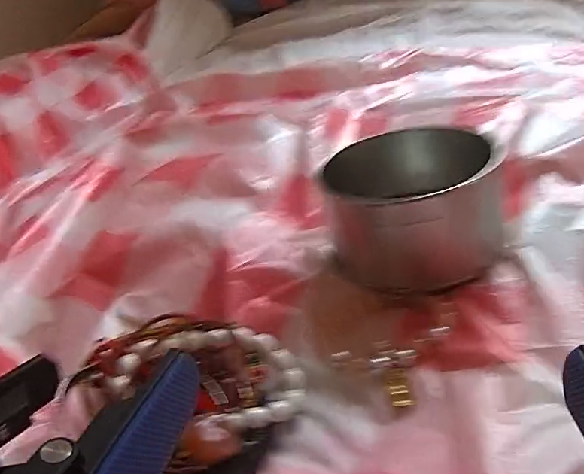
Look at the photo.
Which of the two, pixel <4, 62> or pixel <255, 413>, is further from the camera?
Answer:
pixel <4, 62>
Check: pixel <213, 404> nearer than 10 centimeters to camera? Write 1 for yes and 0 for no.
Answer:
0
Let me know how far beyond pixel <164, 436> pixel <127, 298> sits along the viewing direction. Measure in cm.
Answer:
14.7
